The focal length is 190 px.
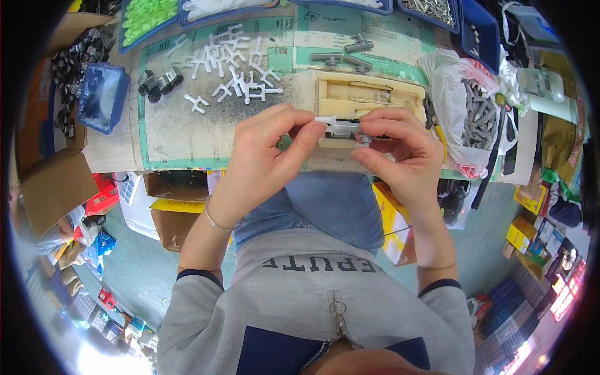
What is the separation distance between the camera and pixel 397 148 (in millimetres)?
179

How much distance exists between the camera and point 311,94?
214 millimetres

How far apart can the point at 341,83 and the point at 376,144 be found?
0.085 m

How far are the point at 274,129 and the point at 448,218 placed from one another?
73.4 centimetres

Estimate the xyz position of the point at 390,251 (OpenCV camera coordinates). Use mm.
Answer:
(378, 279, 746)

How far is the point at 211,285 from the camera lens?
0.722 feet

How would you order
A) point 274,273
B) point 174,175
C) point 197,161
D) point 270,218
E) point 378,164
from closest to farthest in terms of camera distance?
point 378,164
point 274,273
point 197,161
point 270,218
point 174,175

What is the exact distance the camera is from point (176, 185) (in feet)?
2.312

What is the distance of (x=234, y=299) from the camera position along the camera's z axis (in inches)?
6.88

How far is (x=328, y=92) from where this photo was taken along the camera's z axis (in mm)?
203

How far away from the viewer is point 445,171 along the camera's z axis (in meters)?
0.258

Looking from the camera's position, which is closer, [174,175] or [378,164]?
[378,164]

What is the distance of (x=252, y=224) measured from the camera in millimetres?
382

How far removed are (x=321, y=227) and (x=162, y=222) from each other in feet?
2.335

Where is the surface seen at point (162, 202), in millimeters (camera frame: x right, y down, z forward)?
(-572, 59, 625)

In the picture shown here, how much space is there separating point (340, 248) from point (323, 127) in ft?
0.776

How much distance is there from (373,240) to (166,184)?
817 mm

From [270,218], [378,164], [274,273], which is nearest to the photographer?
[378,164]

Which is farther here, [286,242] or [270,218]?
[270,218]

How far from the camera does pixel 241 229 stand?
389mm

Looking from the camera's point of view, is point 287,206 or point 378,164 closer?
point 378,164

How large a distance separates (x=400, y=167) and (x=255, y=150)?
0.125 m

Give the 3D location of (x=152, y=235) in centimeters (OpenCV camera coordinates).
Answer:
(-78.5, 24.9, 74.8)
